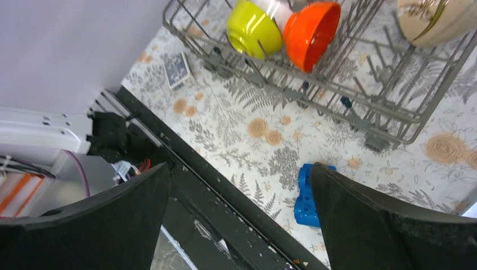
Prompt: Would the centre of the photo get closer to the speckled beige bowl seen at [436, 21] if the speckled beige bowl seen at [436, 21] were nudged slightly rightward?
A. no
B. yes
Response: A

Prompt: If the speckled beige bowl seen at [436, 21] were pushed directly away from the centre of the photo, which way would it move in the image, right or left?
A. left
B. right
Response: B

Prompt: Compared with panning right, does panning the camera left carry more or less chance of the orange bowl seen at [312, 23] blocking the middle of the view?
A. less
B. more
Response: A

